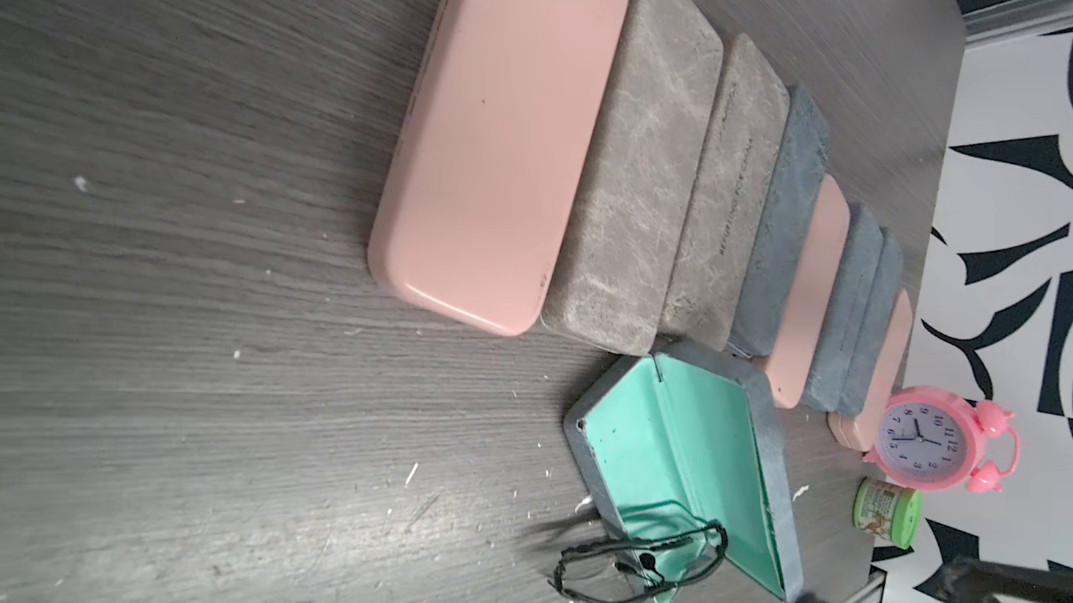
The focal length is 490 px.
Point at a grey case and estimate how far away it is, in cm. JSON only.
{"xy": [608, 288], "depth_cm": 22.3}
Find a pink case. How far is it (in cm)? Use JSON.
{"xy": [510, 84], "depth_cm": 17.6}
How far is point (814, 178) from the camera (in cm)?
34.5
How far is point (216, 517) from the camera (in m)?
0.165
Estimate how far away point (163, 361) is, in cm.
15.1
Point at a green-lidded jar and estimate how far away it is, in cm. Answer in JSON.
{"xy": [886, 505], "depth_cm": 57.2}
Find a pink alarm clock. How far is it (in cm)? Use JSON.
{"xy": [930, 447], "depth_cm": 54.6}
